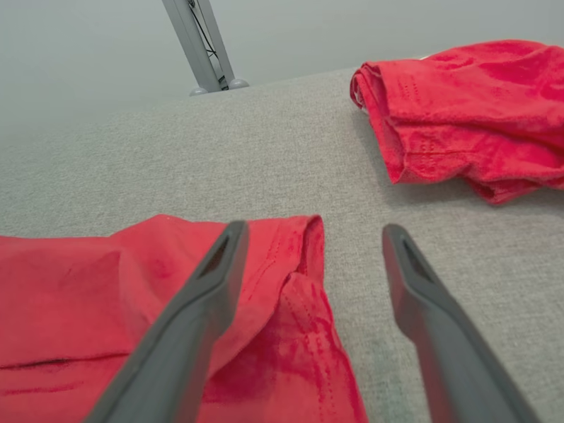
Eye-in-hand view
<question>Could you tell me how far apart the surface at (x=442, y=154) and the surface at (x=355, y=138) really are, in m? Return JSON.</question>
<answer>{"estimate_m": 0.086}</answer>
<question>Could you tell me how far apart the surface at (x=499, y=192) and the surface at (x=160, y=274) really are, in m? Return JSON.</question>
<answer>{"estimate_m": 0.178}</answer>
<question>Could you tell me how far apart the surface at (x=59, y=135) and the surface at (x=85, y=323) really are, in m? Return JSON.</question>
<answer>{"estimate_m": 0.285}</answer>
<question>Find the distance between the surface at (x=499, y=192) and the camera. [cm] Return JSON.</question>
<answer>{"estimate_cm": 17.0}</answer>
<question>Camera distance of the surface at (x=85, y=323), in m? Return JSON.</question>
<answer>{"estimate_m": 0.174}</answer>
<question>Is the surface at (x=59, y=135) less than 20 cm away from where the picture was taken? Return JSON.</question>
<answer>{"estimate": false}</answer>
